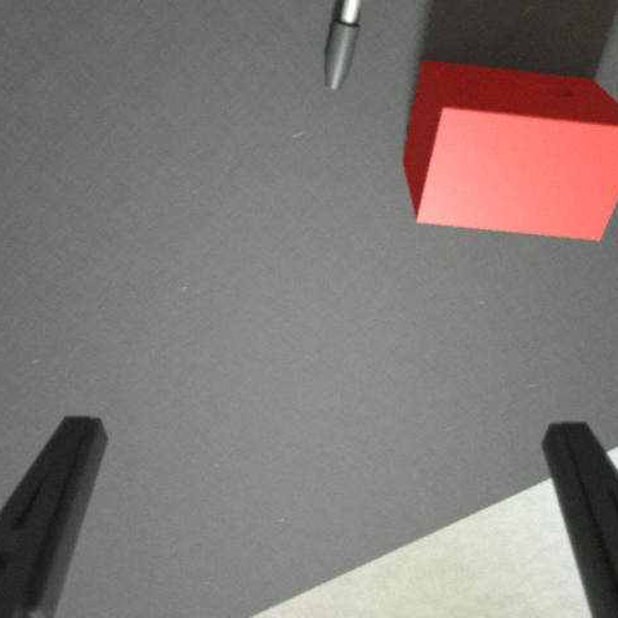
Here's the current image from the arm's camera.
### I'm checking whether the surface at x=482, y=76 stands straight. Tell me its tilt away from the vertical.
0°

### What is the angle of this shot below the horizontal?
53°

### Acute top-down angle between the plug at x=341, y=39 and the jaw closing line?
78°

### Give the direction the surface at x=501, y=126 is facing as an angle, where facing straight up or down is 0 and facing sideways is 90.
0°

